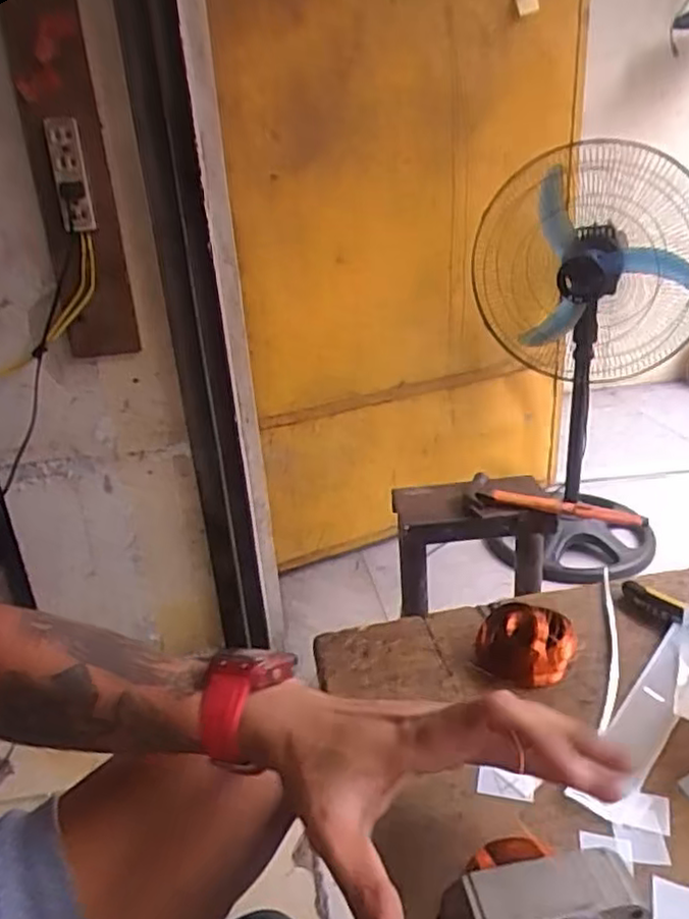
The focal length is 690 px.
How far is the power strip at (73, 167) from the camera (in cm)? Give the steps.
Edge pixels: (58, 116), (82, 233)
True size: about 15.4 cm
Apparent size = sqrt((82 - 58)^2 + (233 - 116)^2) = 119 px
Distance from the camera = focal length * true size / apparent size = 690 * 15.4 / 119 = 89.3 cm
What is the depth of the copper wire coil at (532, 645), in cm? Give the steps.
Edge pixels: (474, 644), (576, 644)
True size: about 7.2 cm
Apparent size = 576 - 474 = 102 px
Distance from the camera = focal length * true size / apparent size = 690 * 7.2 / 102 = 48.7 cm
